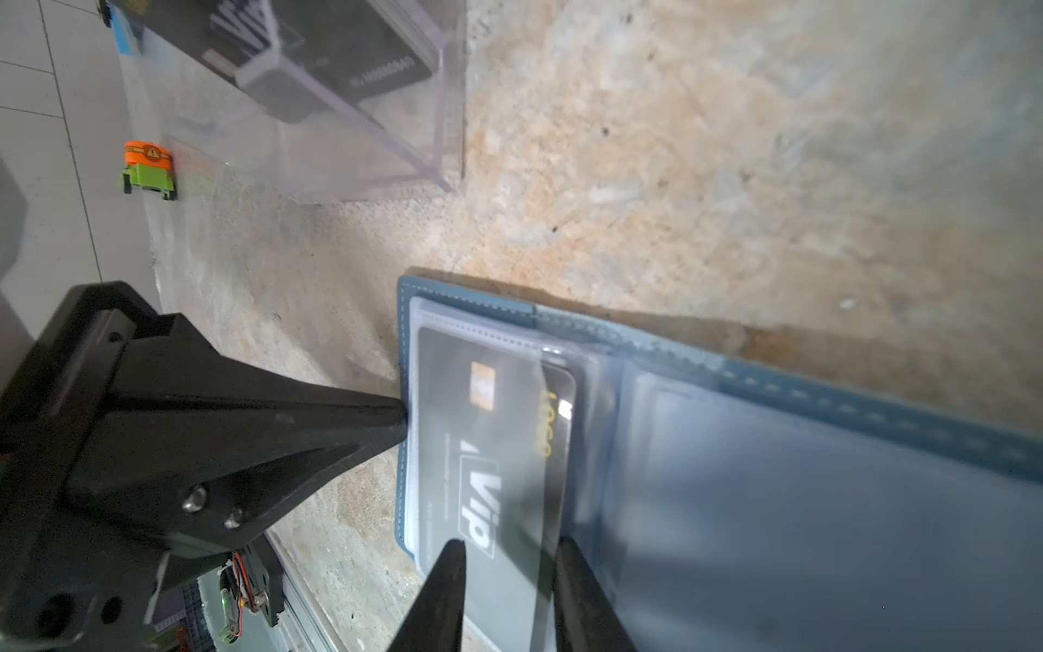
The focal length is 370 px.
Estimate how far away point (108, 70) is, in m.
0.397
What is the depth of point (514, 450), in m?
0.092
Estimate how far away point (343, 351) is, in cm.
16.9
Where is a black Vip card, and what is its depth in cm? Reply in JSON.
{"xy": [494, 401], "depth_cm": 9.5}
